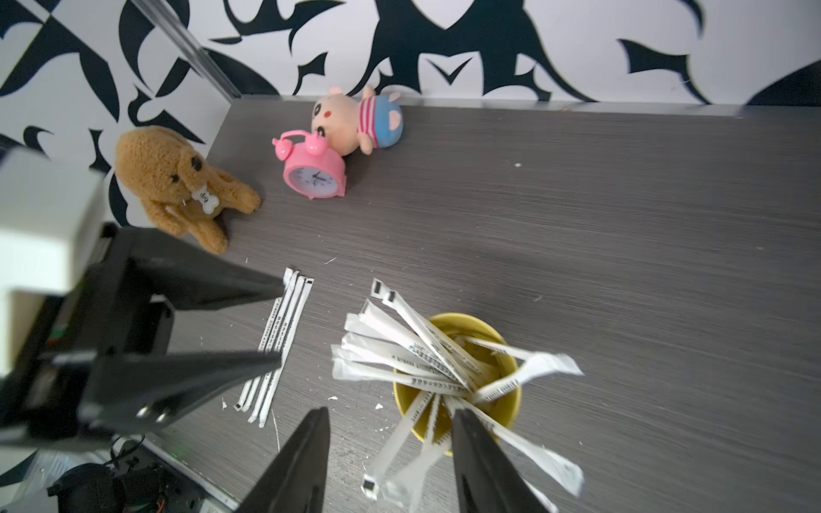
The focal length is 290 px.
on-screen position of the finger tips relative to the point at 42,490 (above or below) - Above.
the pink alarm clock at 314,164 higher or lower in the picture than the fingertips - Higher.
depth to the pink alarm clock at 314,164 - 47.0 centimetres.
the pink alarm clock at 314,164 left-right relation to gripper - Left.
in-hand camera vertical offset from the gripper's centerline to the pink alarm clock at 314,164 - 0.6 centimetres up.
